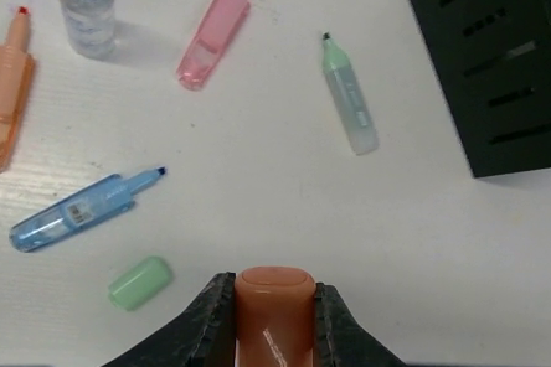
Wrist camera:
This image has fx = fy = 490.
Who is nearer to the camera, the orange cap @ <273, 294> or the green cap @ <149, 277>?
The orange cap
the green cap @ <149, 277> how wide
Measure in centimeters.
2.4 cm
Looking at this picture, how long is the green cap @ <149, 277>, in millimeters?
45 mm
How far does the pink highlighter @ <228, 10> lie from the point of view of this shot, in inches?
14.7 in
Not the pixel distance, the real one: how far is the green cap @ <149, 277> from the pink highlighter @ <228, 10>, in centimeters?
21.1 cm
